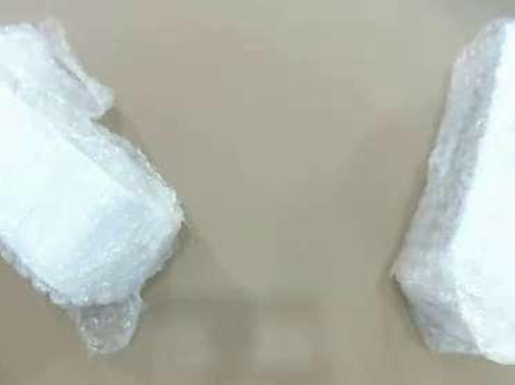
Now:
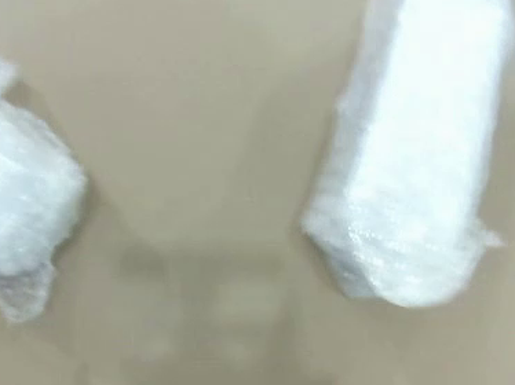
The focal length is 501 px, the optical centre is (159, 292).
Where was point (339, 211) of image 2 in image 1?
[441, 265]
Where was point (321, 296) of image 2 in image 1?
[402, 347]
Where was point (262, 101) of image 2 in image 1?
[355, 149]
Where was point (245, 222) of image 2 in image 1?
[334, 269]
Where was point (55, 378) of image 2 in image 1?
out of view
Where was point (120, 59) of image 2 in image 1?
[217, 96]
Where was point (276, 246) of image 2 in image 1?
[362, 295]
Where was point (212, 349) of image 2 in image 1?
out of view
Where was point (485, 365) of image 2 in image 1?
out of view
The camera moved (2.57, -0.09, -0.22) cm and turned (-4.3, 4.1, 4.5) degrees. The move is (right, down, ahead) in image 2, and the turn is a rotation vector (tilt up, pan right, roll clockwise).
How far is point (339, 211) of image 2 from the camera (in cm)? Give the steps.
Same point in image 1: (441, 265)
Lens distortion: too large to triangulate
Depth by eye ~ 17.7 cm
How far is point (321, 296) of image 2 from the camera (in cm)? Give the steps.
Same point in image 1: (402, 347)
Lens distortion: too large to triangulate
Depth by eye ~ 24.4 cm
